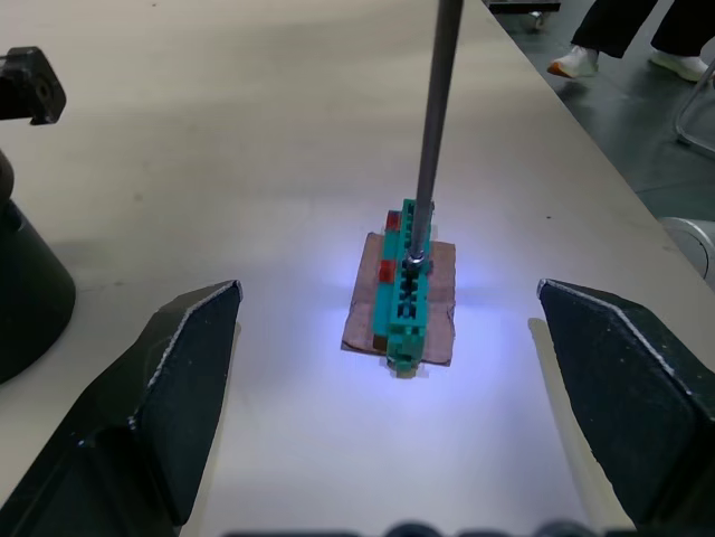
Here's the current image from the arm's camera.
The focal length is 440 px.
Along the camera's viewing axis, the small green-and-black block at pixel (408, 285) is 4.0 inches out.
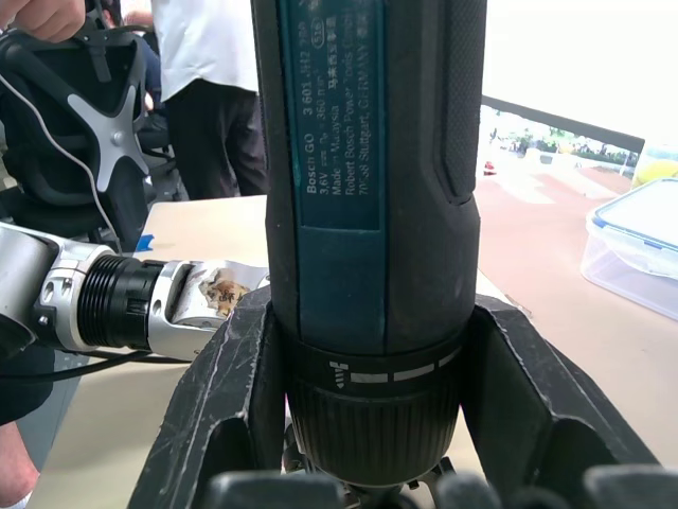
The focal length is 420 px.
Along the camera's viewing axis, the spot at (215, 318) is 9.3 inches out.
